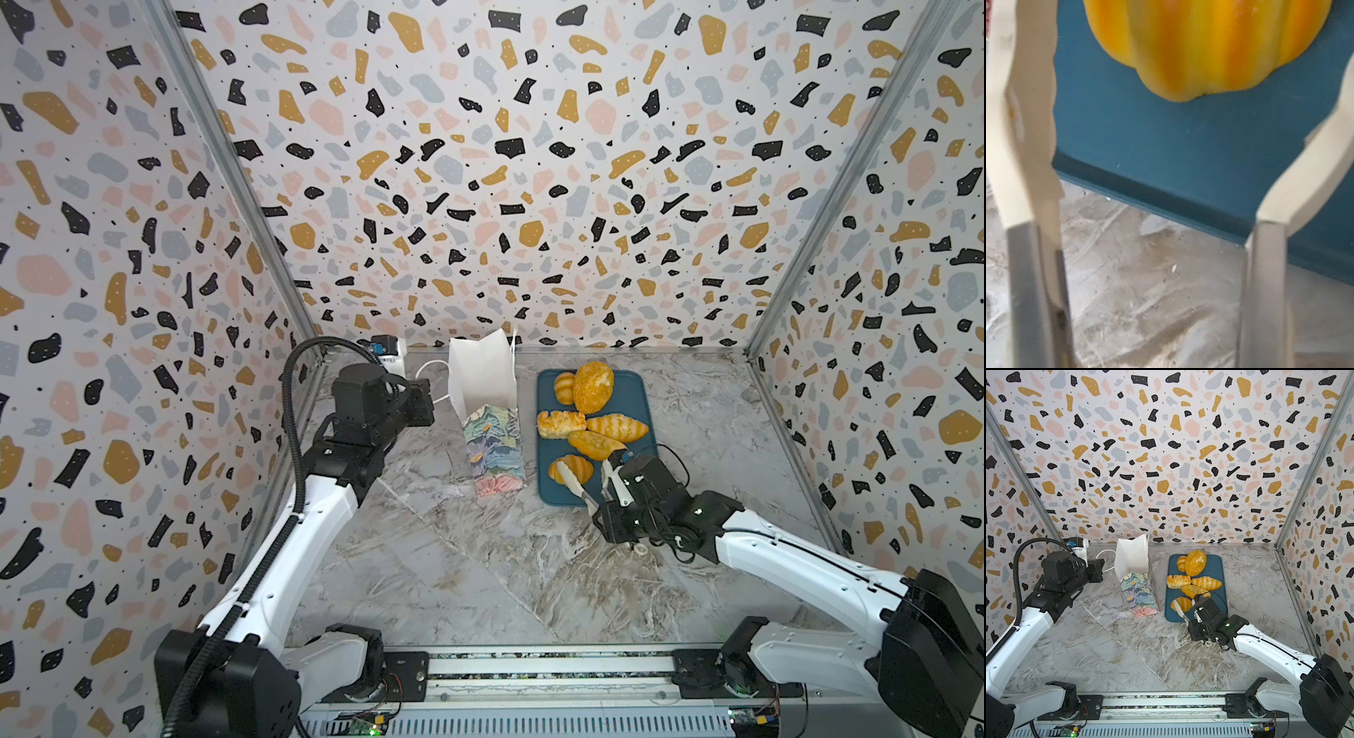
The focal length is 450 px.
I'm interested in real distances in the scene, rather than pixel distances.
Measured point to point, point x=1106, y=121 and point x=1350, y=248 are 109 mm apart.
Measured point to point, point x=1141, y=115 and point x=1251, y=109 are 45 mm apart.
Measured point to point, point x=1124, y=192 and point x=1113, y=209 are 12 mm apart.
